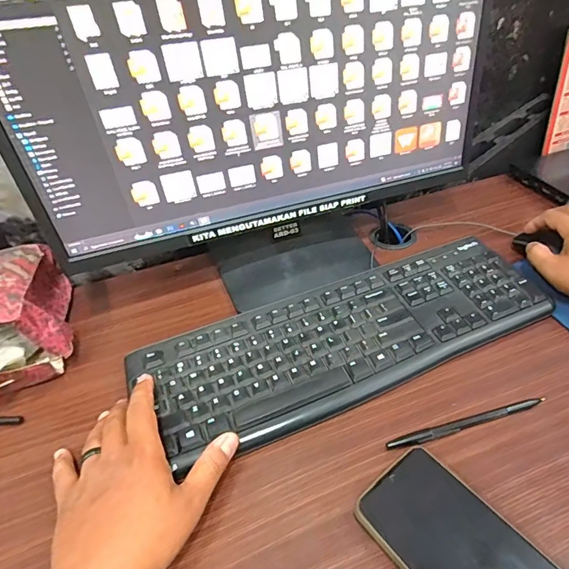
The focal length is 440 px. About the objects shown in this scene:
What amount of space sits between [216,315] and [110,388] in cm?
13.2

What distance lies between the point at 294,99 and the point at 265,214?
0.434 ft

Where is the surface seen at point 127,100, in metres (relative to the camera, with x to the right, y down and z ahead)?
(-0.138, -0.167, 0.410)

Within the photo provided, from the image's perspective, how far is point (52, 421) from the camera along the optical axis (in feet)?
1.469

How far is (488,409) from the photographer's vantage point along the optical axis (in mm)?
382

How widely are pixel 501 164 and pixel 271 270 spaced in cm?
45.0

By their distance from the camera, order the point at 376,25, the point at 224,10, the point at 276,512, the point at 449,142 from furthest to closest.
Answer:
the point at 449,142
the point at 376,25
the point at 224,10
the point at 276,512

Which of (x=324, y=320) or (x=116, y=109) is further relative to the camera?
(x=324, y=320)

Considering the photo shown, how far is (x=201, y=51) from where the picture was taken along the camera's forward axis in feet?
1.323

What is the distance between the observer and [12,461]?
0.421 meters

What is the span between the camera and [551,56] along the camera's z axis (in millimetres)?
612

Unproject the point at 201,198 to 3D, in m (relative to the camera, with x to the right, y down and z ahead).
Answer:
(-0.086, -0.094, 0.483)

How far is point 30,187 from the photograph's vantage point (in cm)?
43.2

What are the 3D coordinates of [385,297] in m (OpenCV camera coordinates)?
(0.116, 0.014, 0.478)

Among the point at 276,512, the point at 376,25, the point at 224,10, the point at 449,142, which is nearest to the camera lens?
the point at 276,512

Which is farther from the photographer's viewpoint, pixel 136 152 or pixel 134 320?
pixel 134 320

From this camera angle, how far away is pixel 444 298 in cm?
46.6

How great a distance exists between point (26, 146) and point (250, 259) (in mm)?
267

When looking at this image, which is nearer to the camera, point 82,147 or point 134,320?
point 82,147

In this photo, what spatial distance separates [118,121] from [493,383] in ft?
1.406

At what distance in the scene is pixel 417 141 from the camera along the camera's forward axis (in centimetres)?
51.5

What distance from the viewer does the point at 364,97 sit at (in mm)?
466

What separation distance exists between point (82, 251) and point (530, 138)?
2.256 ft
